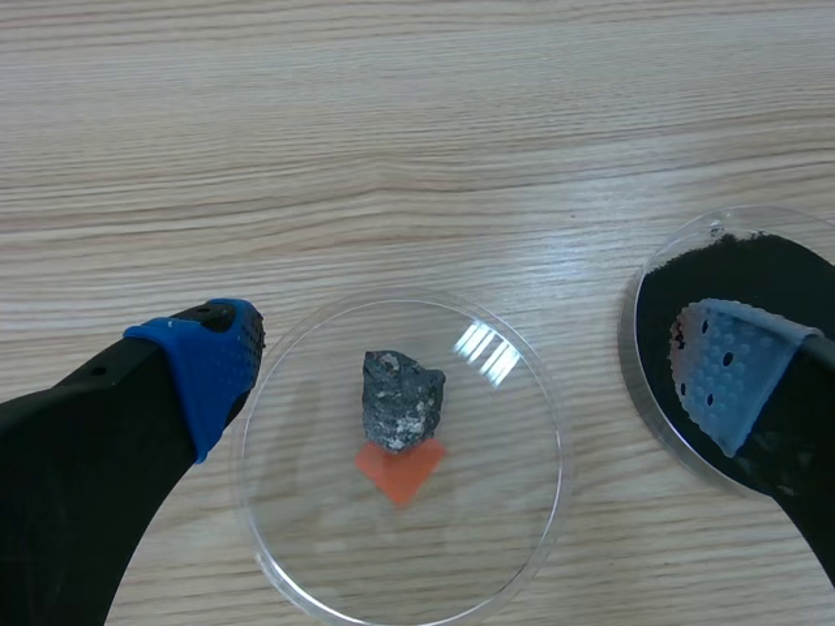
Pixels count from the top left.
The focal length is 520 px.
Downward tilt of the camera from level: 71 degrees
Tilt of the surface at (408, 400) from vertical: 77 degrees
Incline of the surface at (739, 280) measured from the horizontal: 5 degrees
